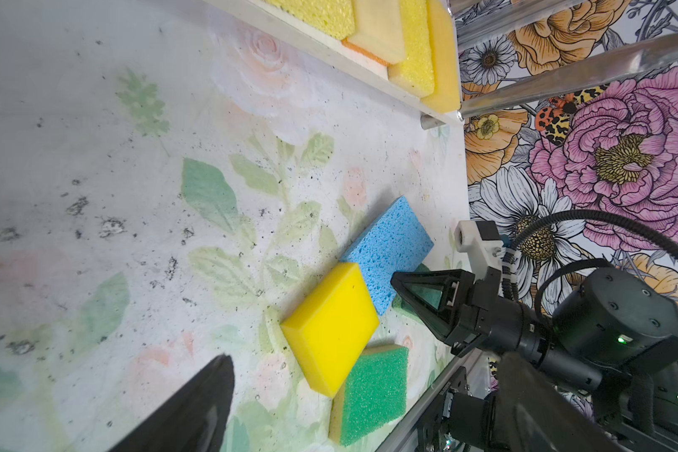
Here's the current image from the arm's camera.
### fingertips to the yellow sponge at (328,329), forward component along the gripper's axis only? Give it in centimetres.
10.7

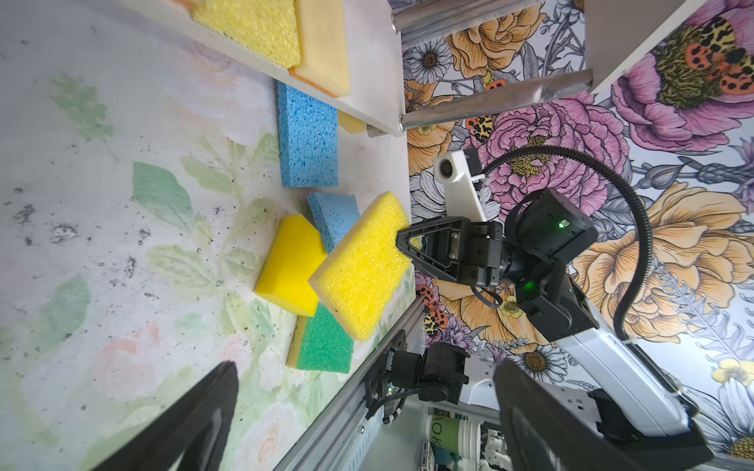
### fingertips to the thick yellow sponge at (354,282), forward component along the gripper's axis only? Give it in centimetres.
12.0

